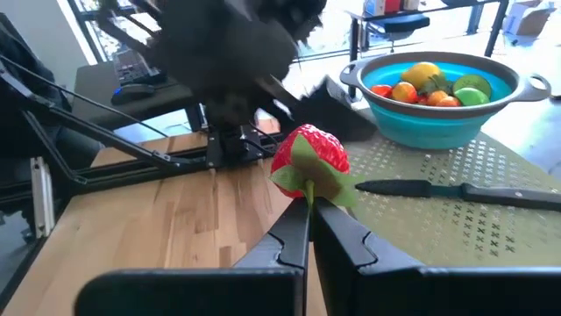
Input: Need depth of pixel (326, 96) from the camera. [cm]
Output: 19 centimeters or so.
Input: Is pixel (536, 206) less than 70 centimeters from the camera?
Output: Yes
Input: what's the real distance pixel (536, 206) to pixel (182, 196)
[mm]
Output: They're about 546 millimeters apart.
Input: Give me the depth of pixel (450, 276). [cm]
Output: Depth: 3 centimeters.
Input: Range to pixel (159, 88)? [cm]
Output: About 88 centimeters from the camera.
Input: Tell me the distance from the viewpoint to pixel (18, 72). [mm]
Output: Maybe 495 millimeters.
